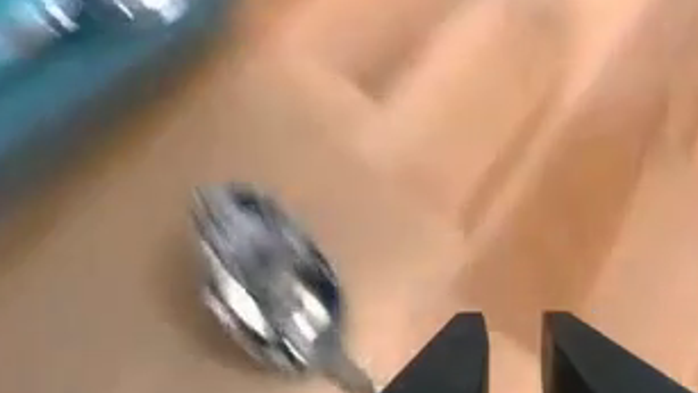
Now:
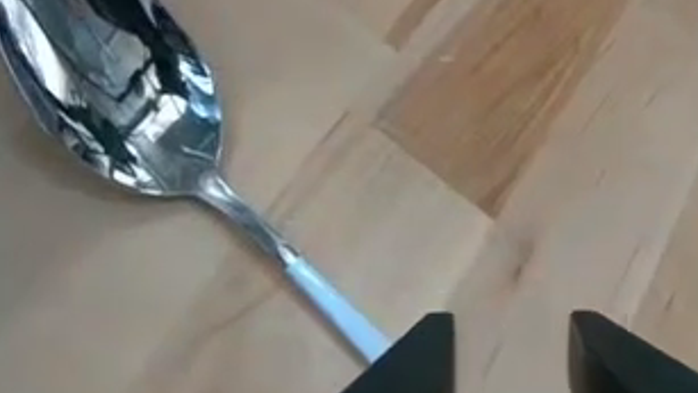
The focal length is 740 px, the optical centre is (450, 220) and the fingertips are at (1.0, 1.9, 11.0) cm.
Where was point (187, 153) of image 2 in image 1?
[320, 338]
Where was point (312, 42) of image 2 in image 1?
[401, 235]
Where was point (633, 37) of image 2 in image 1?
[650, 203]
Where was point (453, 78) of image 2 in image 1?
[511, 254]
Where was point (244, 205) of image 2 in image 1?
[357, 370]
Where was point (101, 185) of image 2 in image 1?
[256, 368]
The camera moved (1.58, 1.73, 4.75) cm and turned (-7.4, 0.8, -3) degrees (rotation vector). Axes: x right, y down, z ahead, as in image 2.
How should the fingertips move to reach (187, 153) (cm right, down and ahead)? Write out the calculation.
Same point in image 1: (320, 338)
Lens distortion: small
Corrected for the turn = (320, 338) rotated by (7.4, -0.8, 3) degrees = (307, 235)
Shift in x = 307 - 187 = 120 px
Pixels from centre = 307 - 450 = -143 px
Depth = (focal length · move right - pixels from centre · move ahead) / shift = (740 · 1.58 - (-143) · 4.75) / 120 = (1169.2 - (-679.25)) / 120 = 1848.45 / 120 = 15.4 cm
Right of the camera = (x - centre x) · depth / focal length = (187 - 450) · 15.4 / 740 = -5.5 cm
Down from the camera = (y - centre y) · depth / focal length = (153 - 220) · 15.4 / 740 = -1.4 cm
Offset = (right, down, depth) - fingertips = (-5.5, -1.4, 15.4) - (1.0, 1.9, 11.0) = (-6.5, -3.3, 4.4) cm
Between the fingers? no
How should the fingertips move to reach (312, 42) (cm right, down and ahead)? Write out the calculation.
Same point in image 1: (401, 235)
Lens distortion: small
Corrected for the turn = (401, 235) rotated by (7.4, -0.8, 3) degrees = (392, 136)
Shift in y = 136 - 42 = 94 px
Pixels from centre = 136 - 220 = -84 px
Depth = (focal length · move down - pixels from centre · move ahead) / shift = (740 · 1.73 - (-84) · 4.75) / 94 = (1280.2 - (-399)) / 94 = 1679.2 / 94 = 17.9 cm
Right of the camera = (x - centre x) · depth / focal length = (312 - 450) · 17.9 / 740 = -3.3 cm
Down from the camera = (y - centre y) · depth / focal length = (42 - 220) · 17.9 / 740 = -4.3 cm
Offset = (right, down, depth) - fingertips = (-3.3, -4.3, 17.9) - (1.0, 1.9, 11.0) = (-4.3, -6.2, 6.9) cm
Between the fingers? no
